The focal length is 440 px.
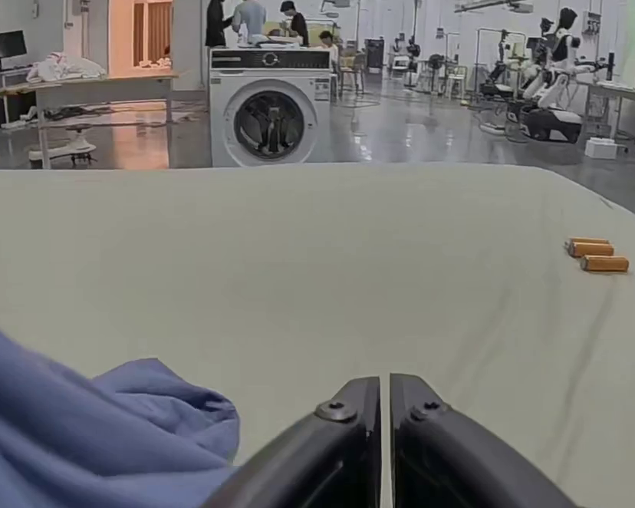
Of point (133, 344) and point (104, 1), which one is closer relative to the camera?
point (133, 344)

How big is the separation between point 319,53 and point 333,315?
177.3 centimetres

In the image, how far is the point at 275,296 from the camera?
0.502 meters

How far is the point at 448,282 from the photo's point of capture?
0.519 metres

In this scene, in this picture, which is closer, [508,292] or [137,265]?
[508,292]

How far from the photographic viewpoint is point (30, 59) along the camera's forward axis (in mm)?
5396

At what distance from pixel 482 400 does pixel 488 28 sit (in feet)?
26.323

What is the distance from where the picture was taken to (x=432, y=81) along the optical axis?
22.001ft

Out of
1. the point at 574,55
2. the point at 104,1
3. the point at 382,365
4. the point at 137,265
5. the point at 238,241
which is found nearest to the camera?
the point at 382,365

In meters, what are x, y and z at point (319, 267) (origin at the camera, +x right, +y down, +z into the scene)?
(0.002, 0.017, 0.562)

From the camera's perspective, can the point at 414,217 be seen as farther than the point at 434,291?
Yes

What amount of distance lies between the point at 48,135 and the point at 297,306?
18.103ft

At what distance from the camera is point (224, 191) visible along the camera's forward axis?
843 millimetres

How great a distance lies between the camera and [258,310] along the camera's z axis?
475mm

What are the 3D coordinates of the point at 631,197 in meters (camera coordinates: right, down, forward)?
(2.257, -0.350, 2.573)

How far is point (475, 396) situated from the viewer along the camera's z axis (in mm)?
343

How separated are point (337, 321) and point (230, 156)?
1.814m

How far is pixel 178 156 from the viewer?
354.6 centimetres

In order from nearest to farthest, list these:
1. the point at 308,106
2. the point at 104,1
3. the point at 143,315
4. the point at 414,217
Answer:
1. the point at 143,315
2. the point at 414,217
3. the point at 308,106
4. the point at 104,1

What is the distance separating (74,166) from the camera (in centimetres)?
315.6

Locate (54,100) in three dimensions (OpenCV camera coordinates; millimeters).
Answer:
(-1380, -719, 1913)

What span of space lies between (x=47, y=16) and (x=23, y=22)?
0.443 metres

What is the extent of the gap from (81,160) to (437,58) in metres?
5.950
